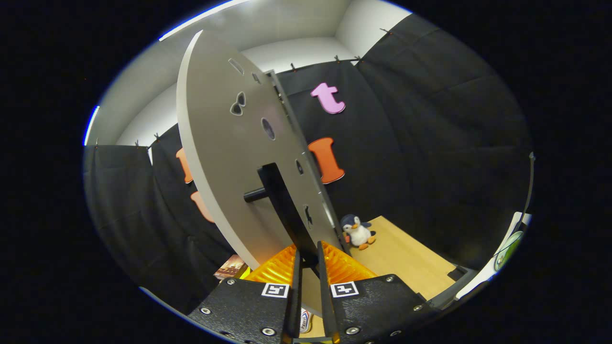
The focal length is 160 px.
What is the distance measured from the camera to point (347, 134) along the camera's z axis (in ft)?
2.918

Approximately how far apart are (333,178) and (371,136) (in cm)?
37.8

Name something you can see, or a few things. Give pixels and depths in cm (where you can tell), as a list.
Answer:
- short round post [253,195]
- flat printed box [232,267]: 65.6 cm
- wooden tabletop [410,260]
- shoe cabinet door [224,143]
- black bar handle [282,200]
- small penguin plush [357,232]

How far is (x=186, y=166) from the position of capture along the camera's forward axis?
870 mm

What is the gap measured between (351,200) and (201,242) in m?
1.204

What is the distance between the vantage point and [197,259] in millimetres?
819

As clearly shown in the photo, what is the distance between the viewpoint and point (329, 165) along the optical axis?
2.989 ft

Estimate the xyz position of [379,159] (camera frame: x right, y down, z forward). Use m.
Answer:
(0.426, -0.134, 0.891)

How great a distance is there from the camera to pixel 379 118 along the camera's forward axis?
864 millimetres

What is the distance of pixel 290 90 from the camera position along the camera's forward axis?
0.872 meters

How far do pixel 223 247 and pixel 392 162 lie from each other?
4.651 feet

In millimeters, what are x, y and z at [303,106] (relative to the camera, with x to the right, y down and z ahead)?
(-41, -505, 872)

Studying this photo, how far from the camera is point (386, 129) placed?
0.869 m

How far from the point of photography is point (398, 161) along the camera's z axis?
0.886m

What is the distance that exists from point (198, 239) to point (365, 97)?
1.712 metres
